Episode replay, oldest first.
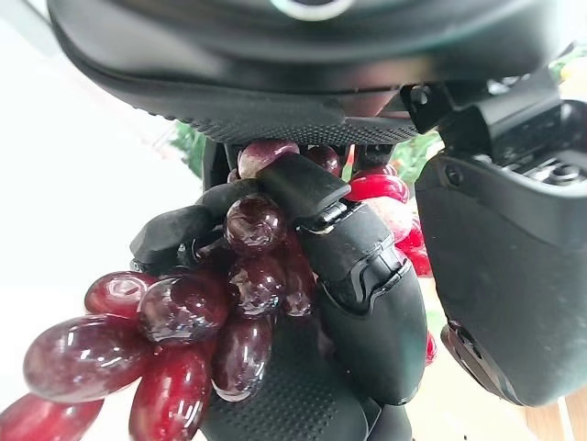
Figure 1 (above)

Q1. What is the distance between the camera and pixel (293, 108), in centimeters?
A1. 6.2

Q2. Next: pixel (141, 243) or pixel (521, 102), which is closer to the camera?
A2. pixel (521, 102)

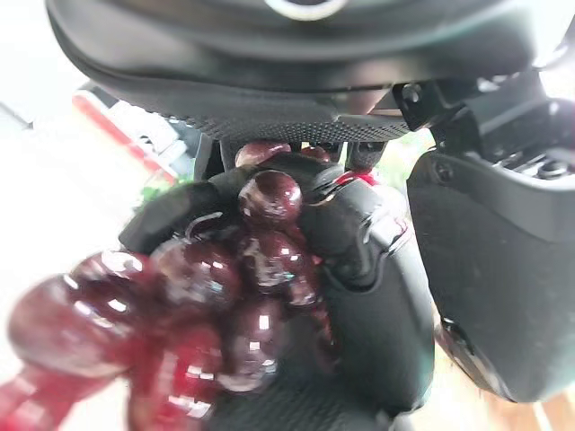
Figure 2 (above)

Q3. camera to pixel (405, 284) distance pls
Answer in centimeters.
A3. 8.9

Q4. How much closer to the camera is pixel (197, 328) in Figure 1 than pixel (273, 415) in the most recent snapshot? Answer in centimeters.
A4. 2.2

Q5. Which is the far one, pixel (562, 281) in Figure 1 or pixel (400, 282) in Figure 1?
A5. pixel (400, 282) in Figure 1

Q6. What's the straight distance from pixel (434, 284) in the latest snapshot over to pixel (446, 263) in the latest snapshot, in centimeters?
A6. 1.1

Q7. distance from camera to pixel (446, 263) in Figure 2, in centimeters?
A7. 6.5

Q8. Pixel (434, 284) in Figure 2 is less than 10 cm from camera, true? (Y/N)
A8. Y

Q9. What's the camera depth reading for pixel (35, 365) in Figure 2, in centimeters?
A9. 6.9

